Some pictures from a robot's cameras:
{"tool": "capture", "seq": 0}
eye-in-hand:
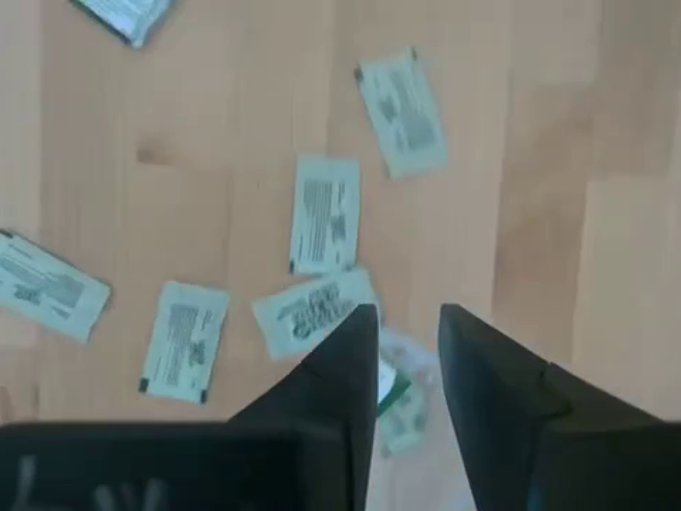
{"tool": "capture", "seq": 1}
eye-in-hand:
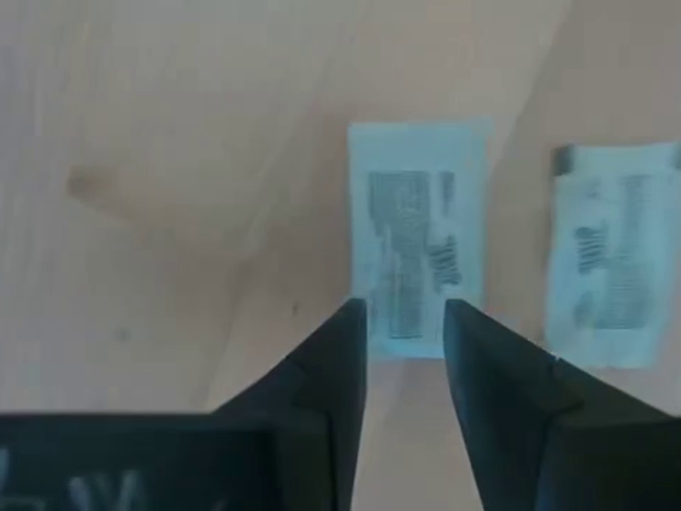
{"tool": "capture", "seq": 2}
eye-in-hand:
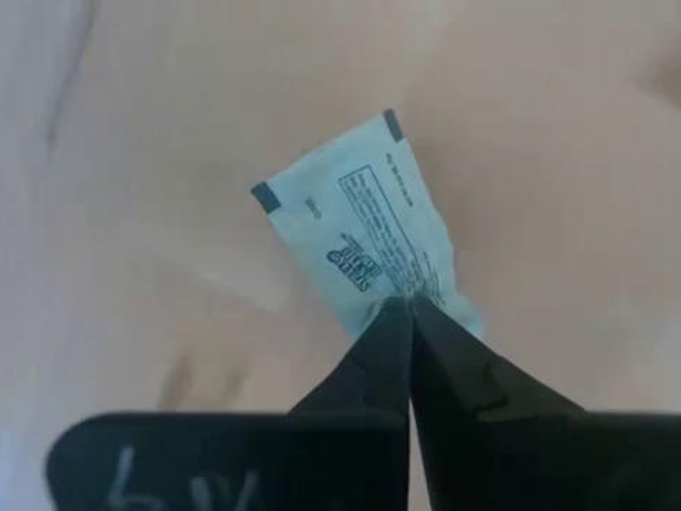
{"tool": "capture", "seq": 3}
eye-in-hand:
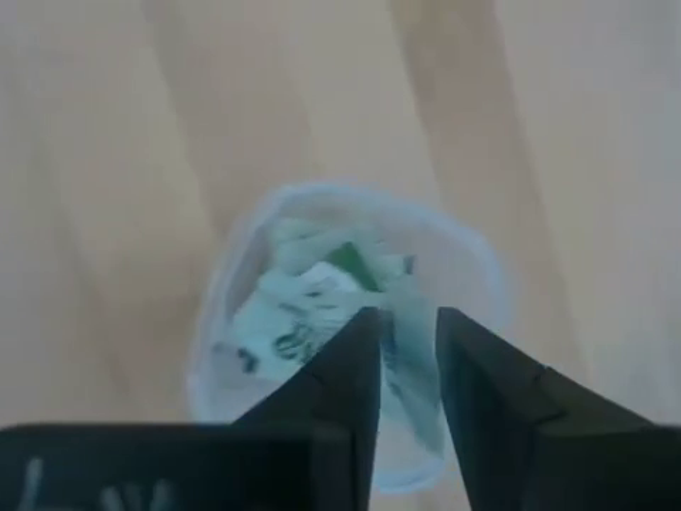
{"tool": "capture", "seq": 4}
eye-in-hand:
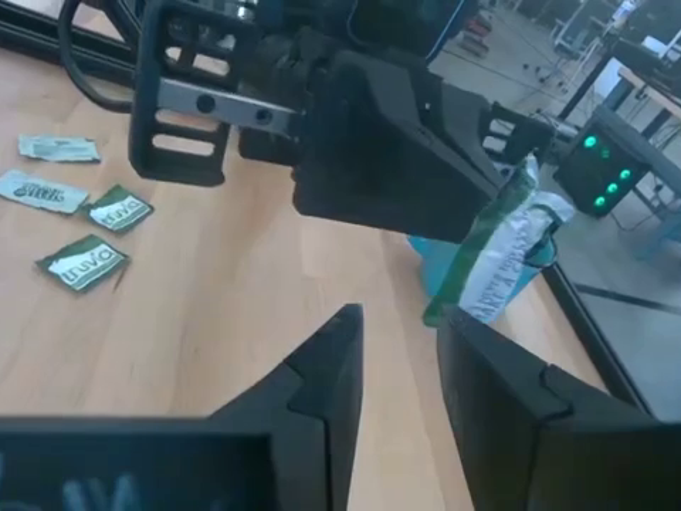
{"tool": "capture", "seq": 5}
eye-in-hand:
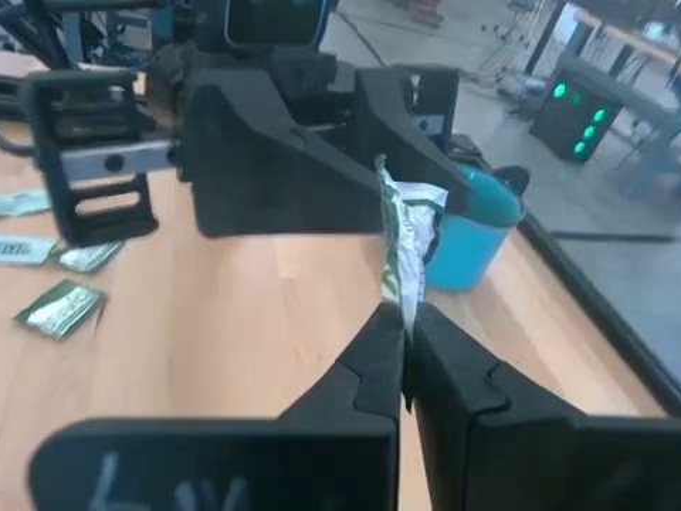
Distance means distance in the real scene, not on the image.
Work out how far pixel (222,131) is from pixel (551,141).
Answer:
363.3 cm.
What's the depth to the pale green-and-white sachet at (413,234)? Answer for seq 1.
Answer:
11.0 cm.
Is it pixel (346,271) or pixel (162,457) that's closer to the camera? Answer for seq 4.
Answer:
Pixel (162,457).
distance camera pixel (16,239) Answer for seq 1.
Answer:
10.8 cm.
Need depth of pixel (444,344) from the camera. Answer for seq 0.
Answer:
9.7 cm.
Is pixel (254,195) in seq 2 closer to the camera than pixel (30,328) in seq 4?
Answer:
Yep.
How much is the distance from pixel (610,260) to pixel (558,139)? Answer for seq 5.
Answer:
127.2 cm.
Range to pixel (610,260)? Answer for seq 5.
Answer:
236.0 cm.
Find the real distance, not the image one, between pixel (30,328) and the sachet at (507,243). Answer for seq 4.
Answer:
29.2 cm.
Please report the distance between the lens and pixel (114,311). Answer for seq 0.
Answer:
23.2 cm.
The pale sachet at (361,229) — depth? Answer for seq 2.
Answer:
9.7 cm.
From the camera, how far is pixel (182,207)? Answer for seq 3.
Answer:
16.7 cm.
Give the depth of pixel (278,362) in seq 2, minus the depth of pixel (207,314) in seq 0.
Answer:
-12.3 cm.
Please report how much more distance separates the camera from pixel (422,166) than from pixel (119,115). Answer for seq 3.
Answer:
2.4 cm.
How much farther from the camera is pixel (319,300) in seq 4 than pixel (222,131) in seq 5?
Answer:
24.6 cm.
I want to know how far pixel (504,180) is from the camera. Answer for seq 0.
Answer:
23.7 cm.
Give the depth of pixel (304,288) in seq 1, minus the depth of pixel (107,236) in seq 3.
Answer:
-4.9 cm.
